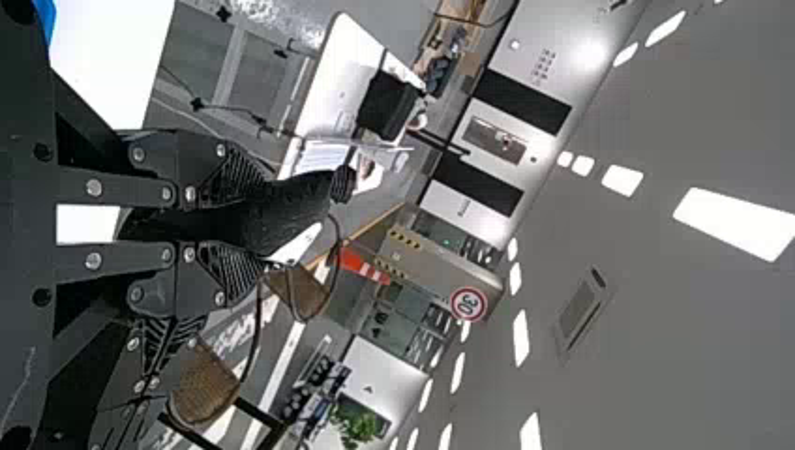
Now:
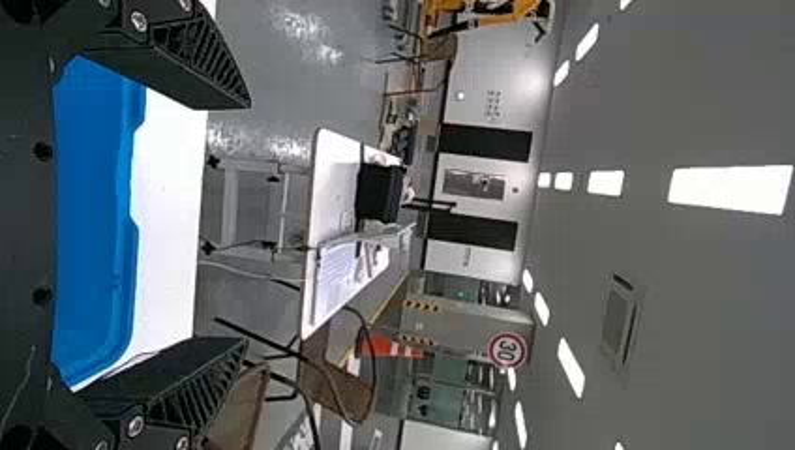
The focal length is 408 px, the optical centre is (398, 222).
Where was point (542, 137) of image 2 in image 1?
[580, 116]
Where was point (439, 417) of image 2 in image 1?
[388, 343]
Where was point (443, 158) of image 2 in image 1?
[474, 104]
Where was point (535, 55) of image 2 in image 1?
[606, 24]
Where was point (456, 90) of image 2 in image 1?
[512, 38]
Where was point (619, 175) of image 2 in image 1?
[638, 177]
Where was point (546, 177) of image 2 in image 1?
[568, 156]
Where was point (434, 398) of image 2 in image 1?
[389, 325]
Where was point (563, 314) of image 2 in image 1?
[531, 288]
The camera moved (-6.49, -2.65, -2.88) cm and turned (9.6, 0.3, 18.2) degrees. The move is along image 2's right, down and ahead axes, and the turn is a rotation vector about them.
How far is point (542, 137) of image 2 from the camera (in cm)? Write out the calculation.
Same point in image 1: (580, 116)
Lens distortion: small
Corrected for the turn = (580, 116) rotated by (-9.6, -0.3, -18.2) degrees = (541, 137)
Parallax in x = 541 - 542 = -1 px, too small to triangulate
Depth ~ 835.6 cm
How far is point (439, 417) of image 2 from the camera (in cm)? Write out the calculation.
Same point in image 1: (388, 343)
Lens distortion: small
Corrected for the turn = (388, 343) rotated by (-9.6, -0.3, -18.2) degrees = (437, 418)
Parallax in x = 437 - 439 = -2 px, too small to triangulate
Depth ~ 877.5 cm
